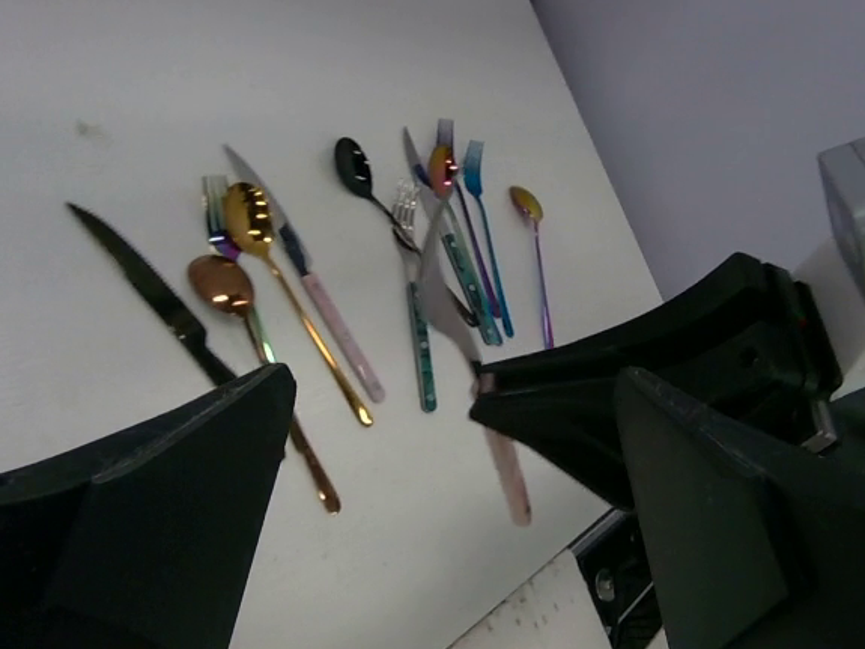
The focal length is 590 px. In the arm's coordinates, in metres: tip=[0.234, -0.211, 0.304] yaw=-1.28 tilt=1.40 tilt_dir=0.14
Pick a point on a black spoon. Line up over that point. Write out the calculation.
Black spoon: pixel (354, 166)
Going straight down, the gripper lands at: (162, 503)
Gap right in the picture ≈ 0.085 m
Gap up in the picture ≈ 0.285 m
Picture right, in the arm's axes = (cos(yaw), sin(yaw)) = (cos(-1.28), sin(-1.28)) = (0.287, -0.958)
Picture up, in the arm's axes = (-sin(yaw), cos(yaw)) = (0.958, 0.287)
Move = gap right × picture right + gap up × picture up = 0.085 × (0.287, -0.958) + 0.285 × (0.958, 0.287) = (0.297, 0.000) m
Goal = tip + move = (0.234, -0.211) + (0.297, 0.000) = (0.531, -0.211) m
Distance to move = √(0.297² + 0.000²) = 0.297 m
Already lined up (within 0.02 m)? 0.297 ≥ 0.02, so no
